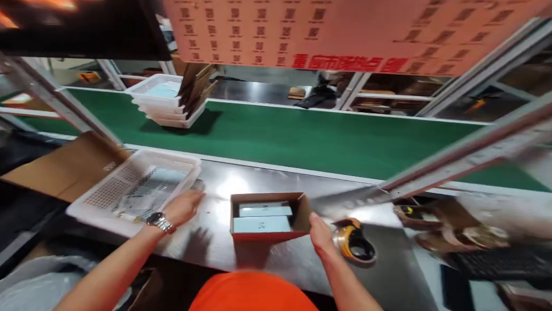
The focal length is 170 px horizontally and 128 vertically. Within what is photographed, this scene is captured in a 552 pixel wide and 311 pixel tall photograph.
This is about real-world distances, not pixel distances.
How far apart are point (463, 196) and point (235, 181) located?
0.97 m

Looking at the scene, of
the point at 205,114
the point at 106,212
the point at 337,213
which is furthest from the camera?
the point at 205,114

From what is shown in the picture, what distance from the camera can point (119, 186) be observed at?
0.57 metres

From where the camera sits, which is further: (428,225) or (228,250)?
(428,225)

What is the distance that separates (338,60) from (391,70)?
11.4cm

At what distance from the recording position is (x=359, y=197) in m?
0.94

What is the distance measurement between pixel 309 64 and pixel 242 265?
83.3cm

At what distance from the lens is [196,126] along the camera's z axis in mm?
1169

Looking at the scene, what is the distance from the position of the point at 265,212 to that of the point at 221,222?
228mm

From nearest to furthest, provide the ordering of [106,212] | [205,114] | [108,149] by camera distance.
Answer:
[106,212] → [108,149] → [205,114]

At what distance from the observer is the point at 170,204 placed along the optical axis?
0.36 metres

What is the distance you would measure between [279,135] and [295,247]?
3.135ft

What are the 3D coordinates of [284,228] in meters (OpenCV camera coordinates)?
(0.019, 0.308, 0.546)

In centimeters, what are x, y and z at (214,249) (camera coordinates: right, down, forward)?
(-23.5, 47.3, 58.5)

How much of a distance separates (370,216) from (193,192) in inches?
31.29

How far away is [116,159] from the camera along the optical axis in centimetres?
57.8

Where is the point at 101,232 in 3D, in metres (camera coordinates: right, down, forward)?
(-0.816, 0.484, 0.608)

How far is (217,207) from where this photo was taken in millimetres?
678

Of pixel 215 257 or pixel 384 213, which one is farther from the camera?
pixel 384 213

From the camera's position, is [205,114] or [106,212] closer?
[106,212]

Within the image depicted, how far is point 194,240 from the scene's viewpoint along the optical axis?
572mm

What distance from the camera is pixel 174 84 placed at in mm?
992

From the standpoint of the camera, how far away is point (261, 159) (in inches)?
49.86
